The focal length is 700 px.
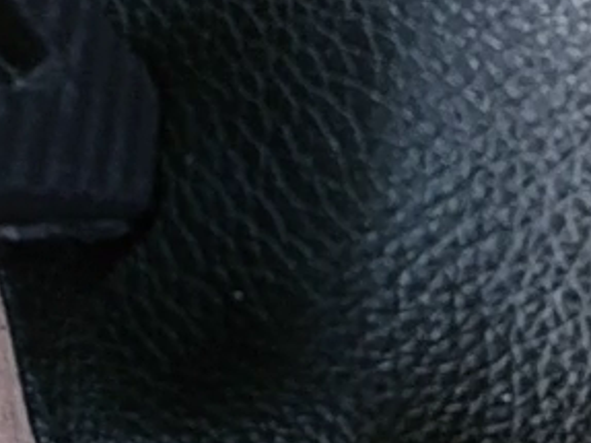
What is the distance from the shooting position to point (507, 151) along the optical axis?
6.2 cm

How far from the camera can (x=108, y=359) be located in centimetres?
7.1

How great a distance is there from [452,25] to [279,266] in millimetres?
28

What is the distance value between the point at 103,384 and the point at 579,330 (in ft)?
0.158

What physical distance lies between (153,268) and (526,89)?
0.132 ft

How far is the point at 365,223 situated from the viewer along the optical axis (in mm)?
64

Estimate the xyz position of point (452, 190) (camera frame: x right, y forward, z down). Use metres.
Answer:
(0.014, 0.063, -0.003)

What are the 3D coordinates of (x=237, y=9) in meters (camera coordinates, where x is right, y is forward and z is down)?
(-0.006, 0.067, -0.021)

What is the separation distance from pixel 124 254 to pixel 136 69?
0.062 ft

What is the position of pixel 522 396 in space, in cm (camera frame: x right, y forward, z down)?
(2.1, 6.1, 1.6)

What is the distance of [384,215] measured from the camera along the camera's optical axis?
64mm

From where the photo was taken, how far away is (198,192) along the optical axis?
0.223 feet

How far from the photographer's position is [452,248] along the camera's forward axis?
63 millimetres

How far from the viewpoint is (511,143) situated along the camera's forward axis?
6.1 cm

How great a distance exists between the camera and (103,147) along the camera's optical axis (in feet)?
0.198

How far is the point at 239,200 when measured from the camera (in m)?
0.067
